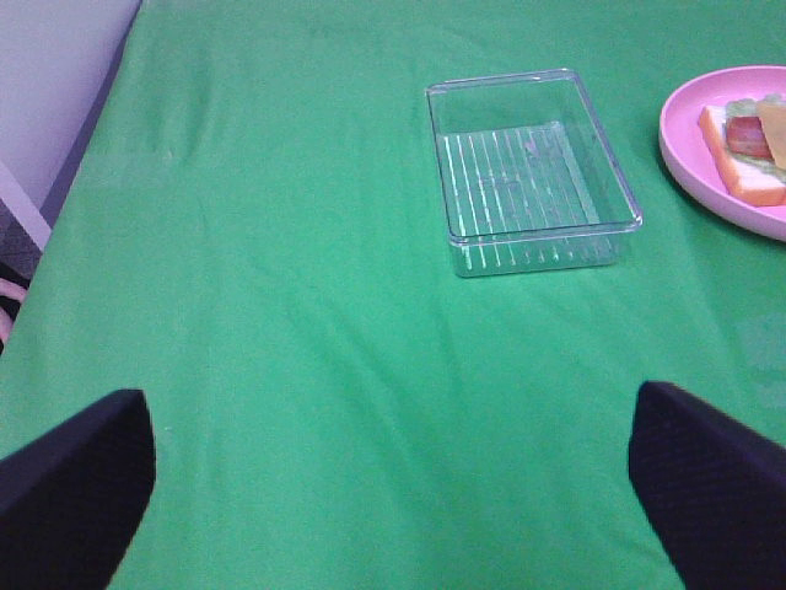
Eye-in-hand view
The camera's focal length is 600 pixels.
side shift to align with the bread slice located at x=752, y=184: 0.28m to the right
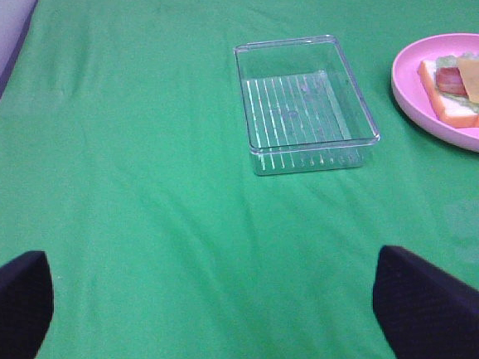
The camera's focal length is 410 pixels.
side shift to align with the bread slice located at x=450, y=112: 0.27m to the right
